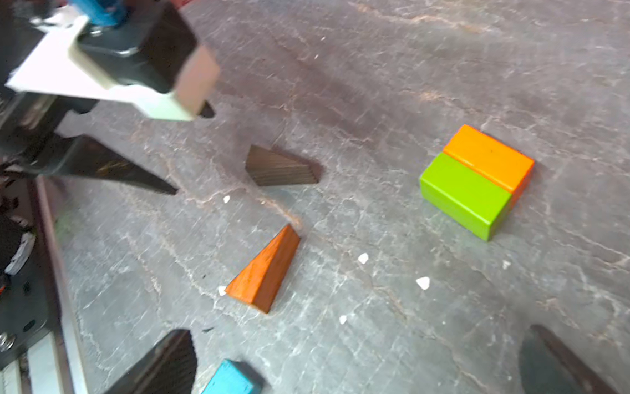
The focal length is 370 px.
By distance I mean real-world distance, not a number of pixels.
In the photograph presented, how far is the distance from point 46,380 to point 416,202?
31.8 cm

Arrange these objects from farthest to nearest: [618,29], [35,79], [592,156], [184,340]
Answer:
[618,29]
[592,156]
[35,79]
[184,340]

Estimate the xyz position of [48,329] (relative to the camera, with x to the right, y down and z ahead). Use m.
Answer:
(-0.218, 0.099, 0.351)

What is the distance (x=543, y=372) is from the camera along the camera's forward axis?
0.086 m

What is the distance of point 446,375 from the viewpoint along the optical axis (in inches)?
9.76

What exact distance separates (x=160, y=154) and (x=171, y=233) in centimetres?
9.8

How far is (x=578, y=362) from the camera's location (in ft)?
0.271

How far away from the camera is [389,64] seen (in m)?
0.383

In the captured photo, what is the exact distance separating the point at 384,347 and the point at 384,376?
0.016 meters

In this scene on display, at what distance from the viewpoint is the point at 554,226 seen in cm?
26.3

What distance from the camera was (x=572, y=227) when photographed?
0.849 feet

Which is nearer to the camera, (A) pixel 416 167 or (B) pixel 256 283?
(B) pixel 256 283

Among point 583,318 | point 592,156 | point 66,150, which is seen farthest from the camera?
point 592,156

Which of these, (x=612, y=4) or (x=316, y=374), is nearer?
(x=316, y=374)

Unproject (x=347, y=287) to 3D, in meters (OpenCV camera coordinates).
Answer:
(0.026, 0.062, 0.292)

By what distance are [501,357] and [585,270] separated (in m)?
0.081

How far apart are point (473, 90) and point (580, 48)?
0.111 metres

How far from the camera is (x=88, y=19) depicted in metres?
0.153

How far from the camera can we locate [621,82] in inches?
11.54

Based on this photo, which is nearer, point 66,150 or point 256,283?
point 66,150

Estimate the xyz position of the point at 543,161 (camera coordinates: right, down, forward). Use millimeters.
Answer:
(186, -27, 285)

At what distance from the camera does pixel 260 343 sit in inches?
11.58

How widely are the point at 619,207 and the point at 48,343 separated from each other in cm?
46.0
